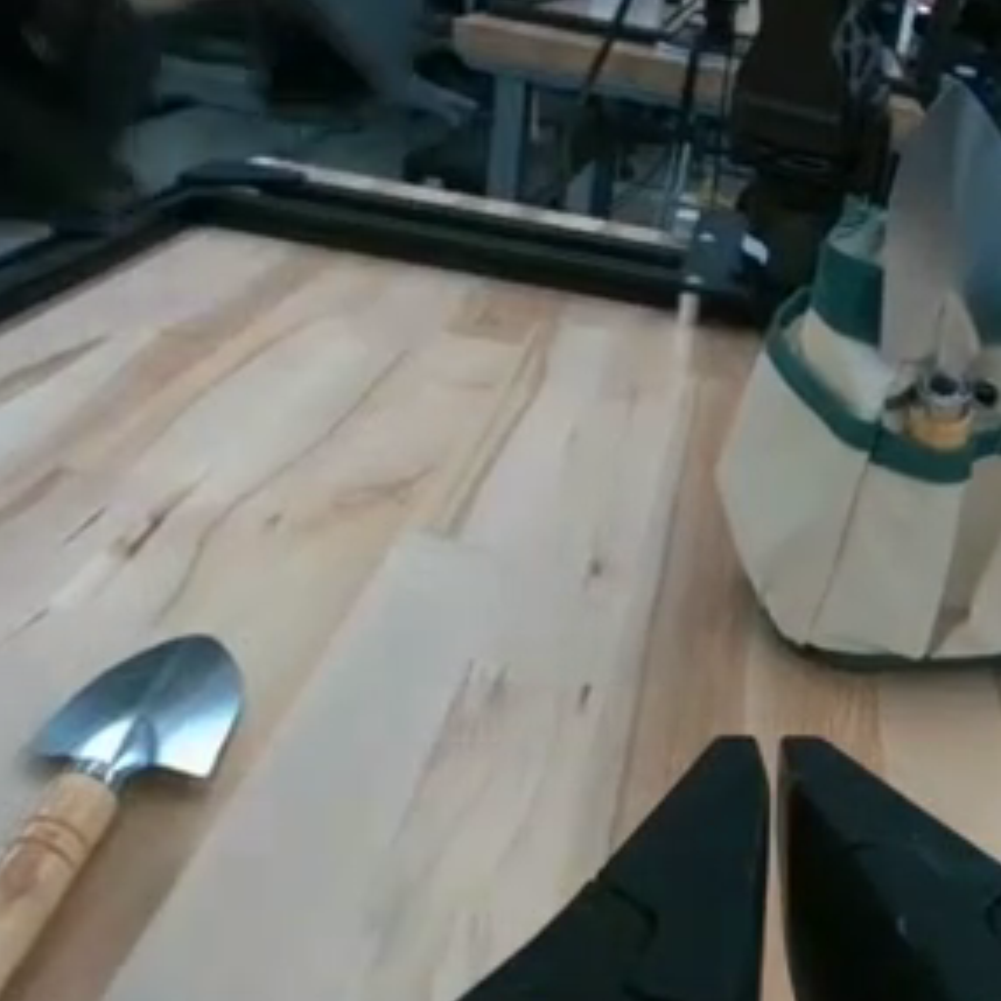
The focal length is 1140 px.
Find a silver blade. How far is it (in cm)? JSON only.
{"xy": [148, 715], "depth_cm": 32.1}
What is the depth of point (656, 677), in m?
0.390
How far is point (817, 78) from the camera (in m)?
0.671
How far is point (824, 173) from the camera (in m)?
0.709
